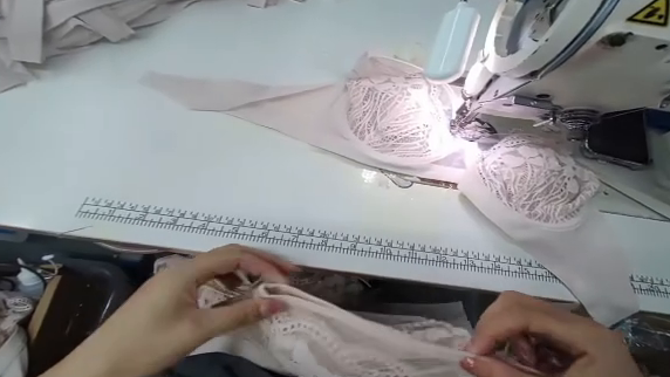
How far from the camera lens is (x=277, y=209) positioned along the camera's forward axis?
1.087 feet

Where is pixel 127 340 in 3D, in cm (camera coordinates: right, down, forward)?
(-11.4, 11.0, 20.9)

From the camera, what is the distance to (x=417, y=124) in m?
0.37

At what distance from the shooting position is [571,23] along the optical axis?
0.596ft

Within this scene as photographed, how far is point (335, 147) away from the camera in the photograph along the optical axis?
1.171ft

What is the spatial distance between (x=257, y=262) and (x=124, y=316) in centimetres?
8.7

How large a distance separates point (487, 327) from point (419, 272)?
0.11 meters

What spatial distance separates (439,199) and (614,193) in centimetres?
20.1

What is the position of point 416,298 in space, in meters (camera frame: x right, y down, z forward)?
(0.096, 0.171, 0.437)

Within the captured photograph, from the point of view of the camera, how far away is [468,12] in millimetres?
267

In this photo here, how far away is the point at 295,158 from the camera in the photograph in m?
0.35

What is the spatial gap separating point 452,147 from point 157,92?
30.5cm

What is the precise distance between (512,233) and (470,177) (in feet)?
0.25

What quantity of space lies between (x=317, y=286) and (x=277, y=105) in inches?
10.61

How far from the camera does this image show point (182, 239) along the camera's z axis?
31.2cm

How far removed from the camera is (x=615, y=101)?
0.898 ft

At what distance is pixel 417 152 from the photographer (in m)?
0.37

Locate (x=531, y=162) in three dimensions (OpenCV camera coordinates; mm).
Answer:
(189, -33, 350)
